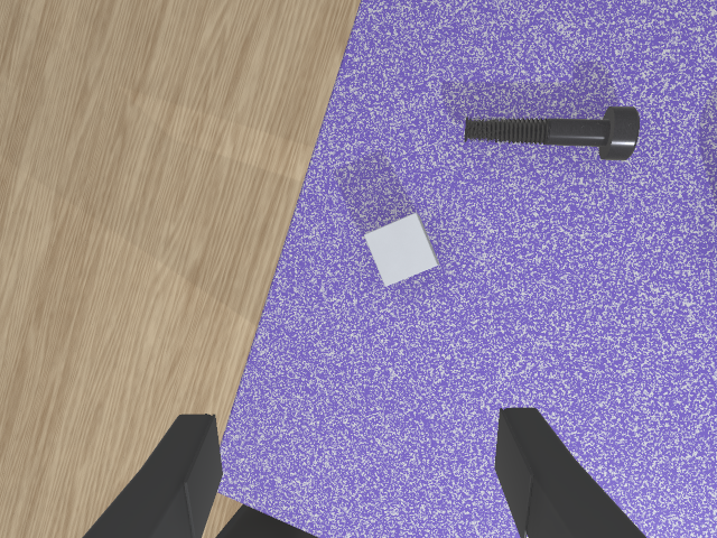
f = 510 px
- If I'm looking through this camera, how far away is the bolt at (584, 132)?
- I'd estimate 0.37 meters.
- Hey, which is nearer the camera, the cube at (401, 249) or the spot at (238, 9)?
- The nearer one is the cube at (401, 249).
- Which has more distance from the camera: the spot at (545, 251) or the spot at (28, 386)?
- The farther one is the spot at (28, 386).
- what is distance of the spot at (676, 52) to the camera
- I'd estimate 0.38 meters.
